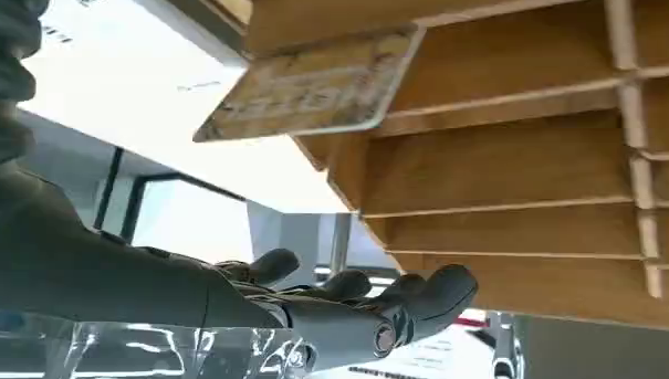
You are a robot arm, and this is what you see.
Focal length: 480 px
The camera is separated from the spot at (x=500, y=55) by 131 millimeters.
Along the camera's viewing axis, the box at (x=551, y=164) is 158 millimeters out.
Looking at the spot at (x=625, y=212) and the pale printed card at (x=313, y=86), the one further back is the spot at (x=625, y=212).
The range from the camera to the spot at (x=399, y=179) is 192 millimeters.
